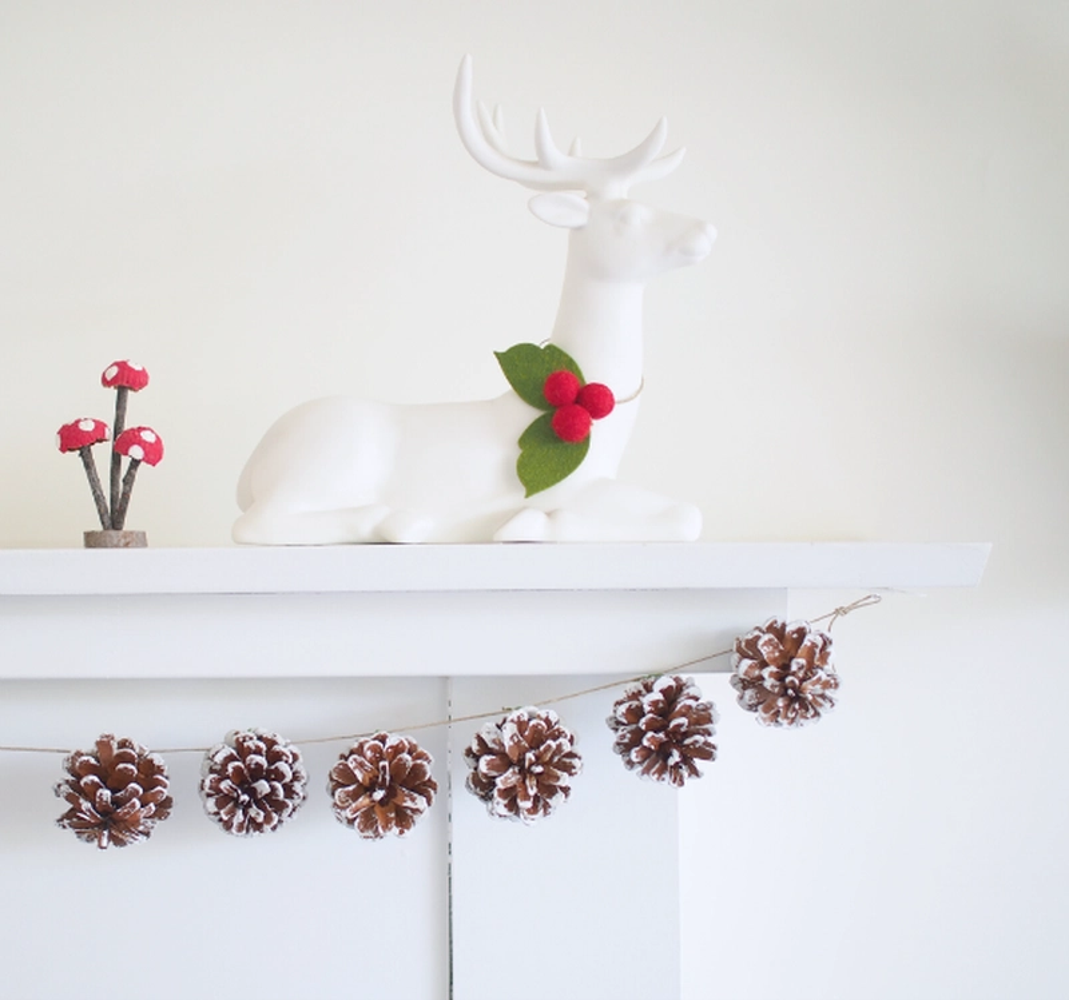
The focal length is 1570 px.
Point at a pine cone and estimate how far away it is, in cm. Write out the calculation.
Pixel: (114, 793)
Edge pixels: (59, 825), (163, 764)
Size in the image = sqrt((163 - 59)^2 + (825 - 764)^2) = 121 px
Physical size: about 5.3 cm
Depth = focal length * physical size / size in the image = 1570 * 5.3 / 121 = 68.8 cm
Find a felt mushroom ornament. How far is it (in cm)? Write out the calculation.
Pixel: (120, 449)
Edge pixels: (110, 548), (119, 361)
Size in the image = sqrt((119 - 110)^2 + (548 - 361)^2) = 187 px
Physical size: about 9.6 cm
Depth = focal length * physical size / size in the image = 1570 * 9.6 / 187 = 80.6 cm
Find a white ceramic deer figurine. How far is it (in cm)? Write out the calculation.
Pixel: (479, 438)
Edge pixels: (346, 542), (679, 150)
Size in the image = sqrt((679 - 346)^2 + (542 - 150)^2) = 514 px
Physical size: about 24.4 cm
Depth = focal length * physical size / size in the image = 1570 * 24.4 / 514 = 74.5 cm
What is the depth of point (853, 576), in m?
0.681
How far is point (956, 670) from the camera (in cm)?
97.2
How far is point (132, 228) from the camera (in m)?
0.971
